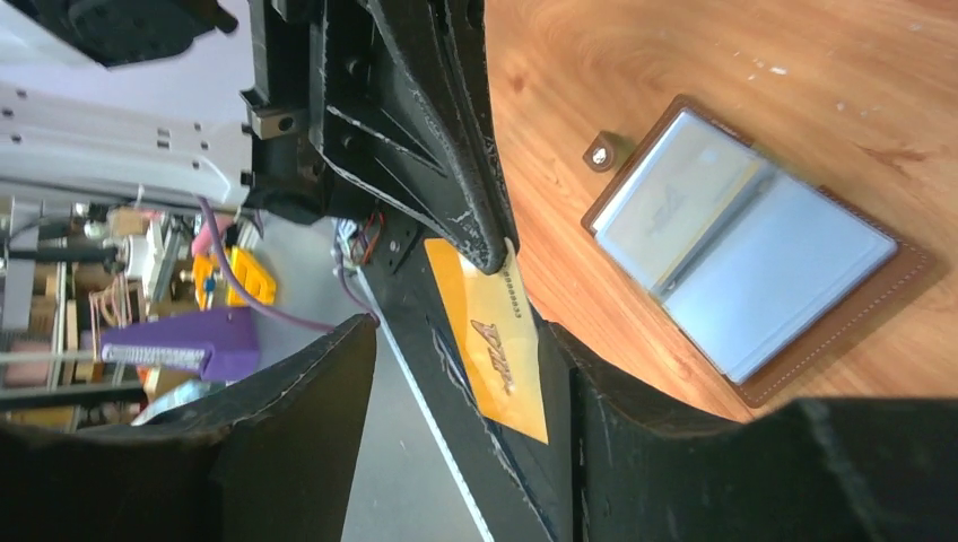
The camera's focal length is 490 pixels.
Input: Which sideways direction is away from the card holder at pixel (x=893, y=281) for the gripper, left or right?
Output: left
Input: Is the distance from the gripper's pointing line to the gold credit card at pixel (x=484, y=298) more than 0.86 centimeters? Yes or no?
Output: yes
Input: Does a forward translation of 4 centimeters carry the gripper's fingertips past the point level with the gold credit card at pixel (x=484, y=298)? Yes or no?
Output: yes
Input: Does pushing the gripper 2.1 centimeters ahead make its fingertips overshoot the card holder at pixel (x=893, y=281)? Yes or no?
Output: no
